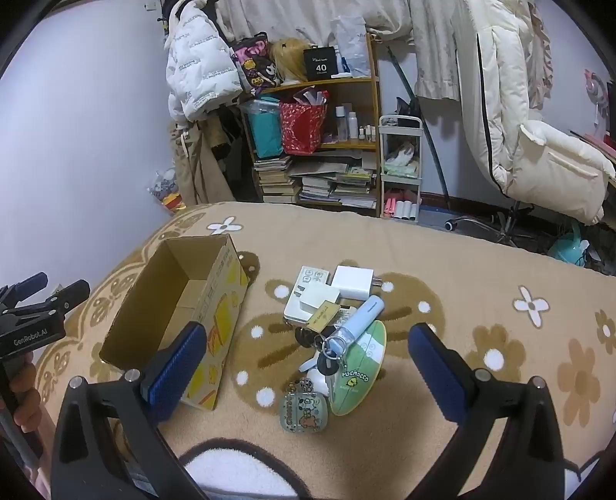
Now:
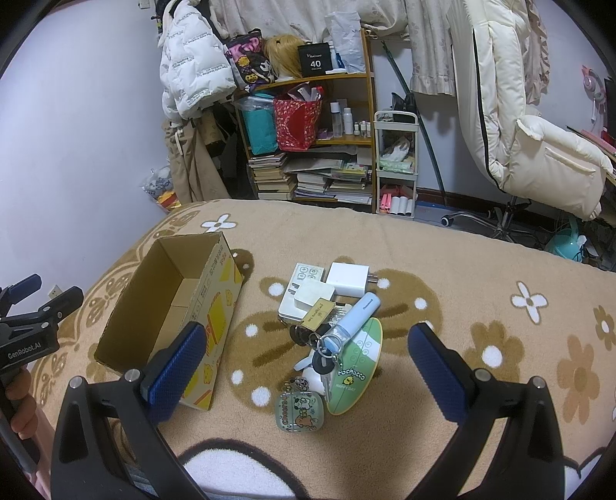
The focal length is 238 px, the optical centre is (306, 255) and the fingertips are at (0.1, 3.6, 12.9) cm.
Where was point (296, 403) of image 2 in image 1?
[300, 403]
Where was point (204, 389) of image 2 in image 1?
[209, 390]
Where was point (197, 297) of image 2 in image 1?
[204, 298]
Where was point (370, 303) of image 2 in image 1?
[374, 306]
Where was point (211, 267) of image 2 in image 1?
[218, 268]
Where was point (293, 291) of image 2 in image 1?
[299, 293]
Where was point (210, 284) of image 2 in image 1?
[216, 285]
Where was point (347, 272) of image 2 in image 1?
[352, 276]
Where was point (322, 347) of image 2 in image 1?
[327, 348]
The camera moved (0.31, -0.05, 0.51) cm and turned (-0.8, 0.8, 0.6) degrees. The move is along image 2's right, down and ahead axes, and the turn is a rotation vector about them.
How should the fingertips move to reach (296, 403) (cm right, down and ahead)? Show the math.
In image 1: (300, 403)
Lens distortion: too large to triangulate
Depth by eye ≈ 23.4 cm
Right of the camera ≈ -1.2 cm
Down from the camera ≈ 16.8 cm
Offset = (right, down, depth) − fingertips = (-1.2, 16.8, 23.4) − (0.1, 3.6, 12.9) = (-1.3, 13.2, 10.5) cm
Between the fingers? no
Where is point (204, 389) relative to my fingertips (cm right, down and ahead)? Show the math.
In image 1: (209, 390)
Lens distortion: too large to triangulate
Depth by eye ≈ 25.5 cm
Right of the camera ≈ -13.4 cm
Down from the camera ≈ 17.6 cm
Offset = (right, down, depth) − fingertips = (-13.4, 17.6, 25.5) − (0.1, 3.6, 12.9) = (-13.5, 14.0, 12.6) cm
Between the fingers? no
